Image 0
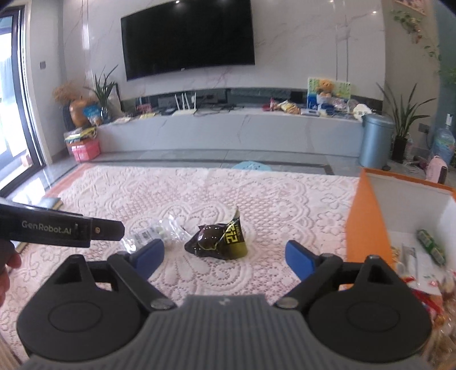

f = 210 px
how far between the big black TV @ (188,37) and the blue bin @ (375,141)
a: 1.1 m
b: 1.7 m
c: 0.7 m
b
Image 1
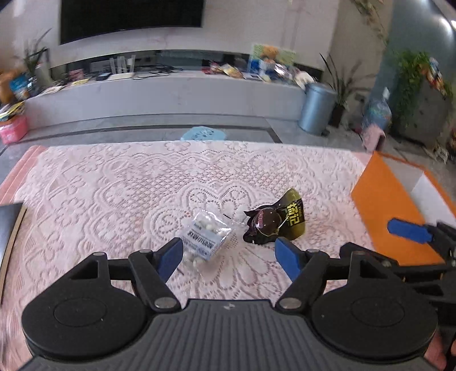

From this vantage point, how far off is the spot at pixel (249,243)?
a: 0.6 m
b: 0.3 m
b
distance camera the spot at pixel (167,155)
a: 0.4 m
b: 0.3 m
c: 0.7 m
a
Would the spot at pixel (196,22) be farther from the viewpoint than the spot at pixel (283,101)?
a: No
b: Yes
a
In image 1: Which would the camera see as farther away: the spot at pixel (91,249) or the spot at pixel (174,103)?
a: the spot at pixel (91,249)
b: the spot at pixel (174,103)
b
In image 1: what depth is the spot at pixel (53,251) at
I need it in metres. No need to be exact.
0.2 m
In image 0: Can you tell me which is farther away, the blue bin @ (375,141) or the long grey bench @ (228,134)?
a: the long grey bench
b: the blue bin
a
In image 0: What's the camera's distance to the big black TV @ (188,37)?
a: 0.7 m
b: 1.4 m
b
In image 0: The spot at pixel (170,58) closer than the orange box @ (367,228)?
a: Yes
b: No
b
